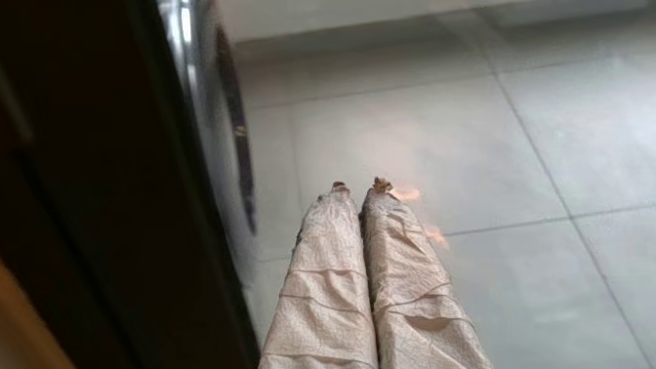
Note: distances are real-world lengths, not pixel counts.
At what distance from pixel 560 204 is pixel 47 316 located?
53.93 inches

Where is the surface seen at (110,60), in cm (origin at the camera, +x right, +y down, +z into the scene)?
(-8.2, -4.7, 24.3)

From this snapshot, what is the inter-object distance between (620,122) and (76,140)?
5.429ft

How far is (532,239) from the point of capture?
4.708 feet

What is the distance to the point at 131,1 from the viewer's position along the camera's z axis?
23.3 cm

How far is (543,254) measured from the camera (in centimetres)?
140.5

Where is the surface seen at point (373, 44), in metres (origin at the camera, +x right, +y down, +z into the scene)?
(0.130, -0.407, 1.931)

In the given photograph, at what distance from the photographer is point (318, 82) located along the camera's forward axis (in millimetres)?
1861

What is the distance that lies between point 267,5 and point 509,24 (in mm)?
713

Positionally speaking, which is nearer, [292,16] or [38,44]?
[38,44]

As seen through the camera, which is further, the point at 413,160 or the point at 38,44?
the point at 413,160

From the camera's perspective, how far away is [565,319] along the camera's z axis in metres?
1.29

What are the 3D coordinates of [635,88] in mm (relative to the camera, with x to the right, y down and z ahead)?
(818, -252, 1762)

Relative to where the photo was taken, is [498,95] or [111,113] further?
[498,95]

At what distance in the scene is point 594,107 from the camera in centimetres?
171.9

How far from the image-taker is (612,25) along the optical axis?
76.20 inches

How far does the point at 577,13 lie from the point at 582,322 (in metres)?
1.06

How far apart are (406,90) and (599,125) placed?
50.7 cm

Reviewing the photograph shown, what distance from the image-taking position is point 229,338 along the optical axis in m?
0.37

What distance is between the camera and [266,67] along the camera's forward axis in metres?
1.93

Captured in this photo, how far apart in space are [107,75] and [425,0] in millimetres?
1744
